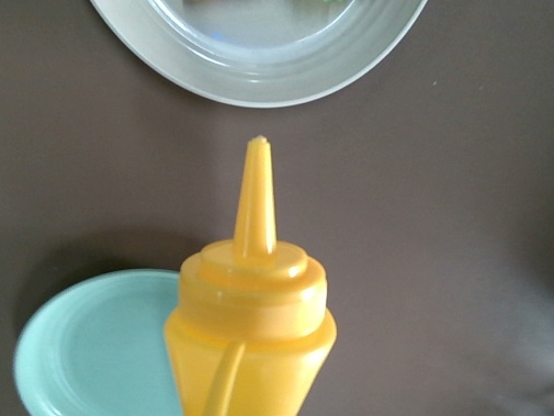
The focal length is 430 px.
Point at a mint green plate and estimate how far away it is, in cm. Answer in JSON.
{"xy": [93, 374], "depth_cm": 34.2}
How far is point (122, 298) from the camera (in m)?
0.310
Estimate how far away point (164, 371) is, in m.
0.351
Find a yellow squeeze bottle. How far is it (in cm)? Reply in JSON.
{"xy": [251, 327], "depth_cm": 9.3}
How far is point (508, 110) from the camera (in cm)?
29.1
